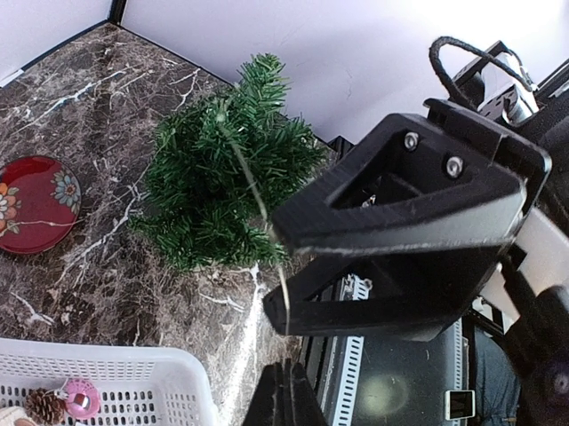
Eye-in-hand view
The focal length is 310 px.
Of point x=47, y=406 and point x=146, y=317, the one in front from the camera's view is point x=47, y=406.
Point x=68, y=154 lies at roughly 0.404 m from the camera.
The photo places point x=196, y=257 at a depth of 0.274 m.
